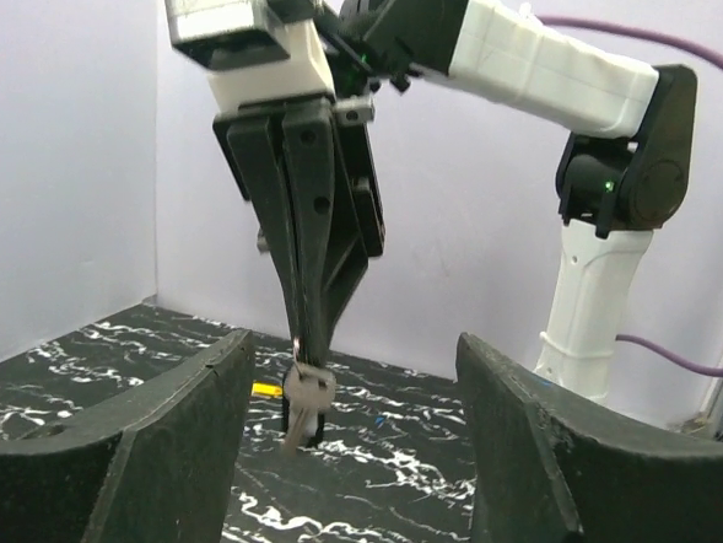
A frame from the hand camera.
Check which of the point at (x=560, y=151) and the point at (x=173, y=62) is farther from the camera.
The point at (x=173, y=62) is the more distant one.
what is distance between the point at (x=158, y=312) and the point at (x=560, y=151)
Measure in mm.
Close to 779 millimetres.
The point at (x=643, y=262) — depth in mm?
Depth: 728 millimetres.
Are the camera and the point at (x=158, y=312) separated by more than 600 millimetres?
yes
What is the depth value of the point at (x=454, y=428) in mm?
Looks like 686 millimetres.
Given the point at (x=17, y=197) and the point at (x=302, y=35), return the one farther from the camera.
Probably the point at (x=17, y=197).
Compute the norm of the vector from the point at (x=454, y=428) to the point at (x=17, y=197). Measure in mm.
Approximately 722 millimetres.
how far between the point at (x=302, y=35) and the point at (x=643, y=262)
Measure in mm.
Somewhere around 695 millimetres.
